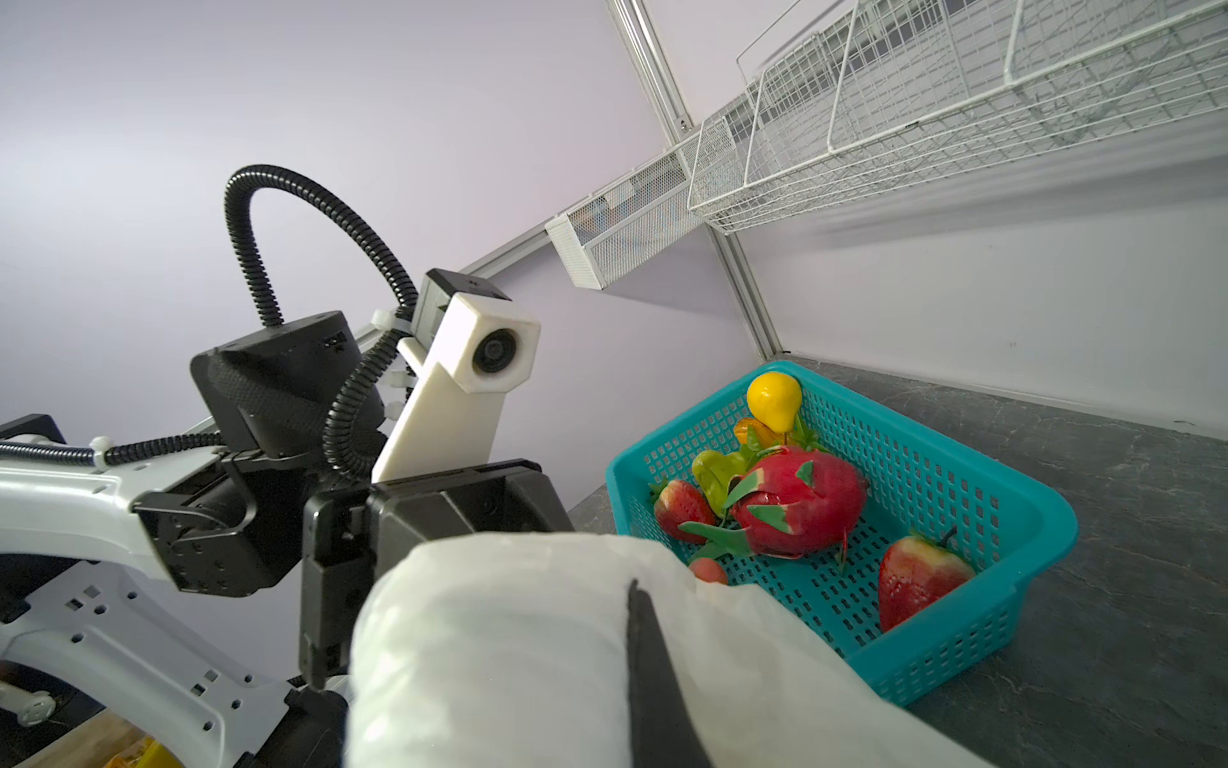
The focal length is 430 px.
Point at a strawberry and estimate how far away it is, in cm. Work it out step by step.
Position in the image: (680, 505)
Edges: (659, 523), (706, 499)
Span in the image = sqrt((706 - 659)^2 + (523 - 499)^2) = 53 px
Real span ≈ 6.0 cm
Distance from the camera = focal length * real span / span in the image = 430 * 6.0 / 53 = 48.7 cm
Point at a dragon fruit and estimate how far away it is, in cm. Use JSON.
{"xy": [799, 500], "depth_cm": 37.8}
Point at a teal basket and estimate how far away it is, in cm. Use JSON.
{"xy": [940, 486], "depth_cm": 32.8}
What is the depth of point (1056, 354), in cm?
42.9
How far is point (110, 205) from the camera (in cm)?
51.0
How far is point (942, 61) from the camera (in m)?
0.372
